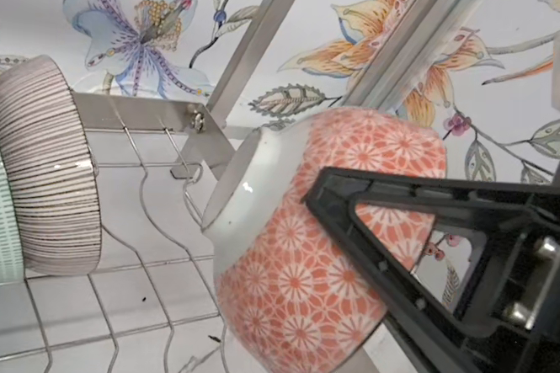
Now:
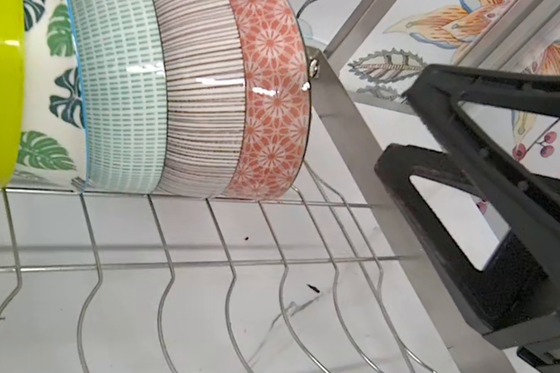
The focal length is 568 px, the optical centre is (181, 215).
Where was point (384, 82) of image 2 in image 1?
[286, 115]
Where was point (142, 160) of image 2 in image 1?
out of view
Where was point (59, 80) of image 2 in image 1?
out of view
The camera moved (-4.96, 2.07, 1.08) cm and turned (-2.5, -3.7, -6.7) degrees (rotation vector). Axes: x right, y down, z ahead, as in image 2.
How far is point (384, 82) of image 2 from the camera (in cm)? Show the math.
Same point in image 1: (286, 115)
Lens distortion: small, but non-square pixels can throw off triangulation
Estimated depth ≈ 64.3 cm
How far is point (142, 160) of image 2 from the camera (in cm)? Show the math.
Same point in image 1: out of view, so can't triangulate
Estimated depth ≈ 25.1 cm
